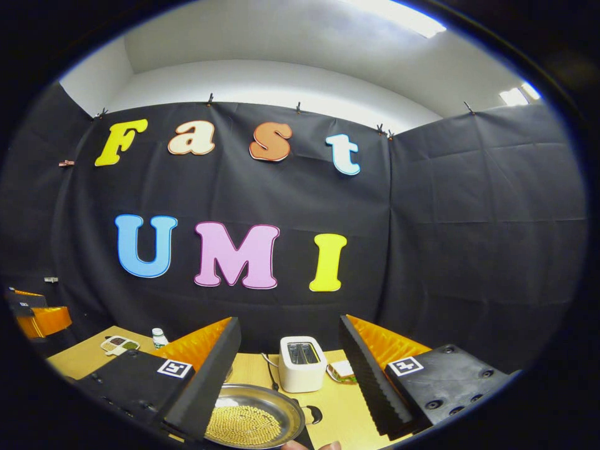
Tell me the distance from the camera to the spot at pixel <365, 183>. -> 42.5 in.
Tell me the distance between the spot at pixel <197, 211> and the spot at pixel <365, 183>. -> 35.3 in.
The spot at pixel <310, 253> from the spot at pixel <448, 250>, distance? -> 25.9 in.
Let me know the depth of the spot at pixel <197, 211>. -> 33.4 in.
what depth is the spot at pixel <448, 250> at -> 28.6 in.
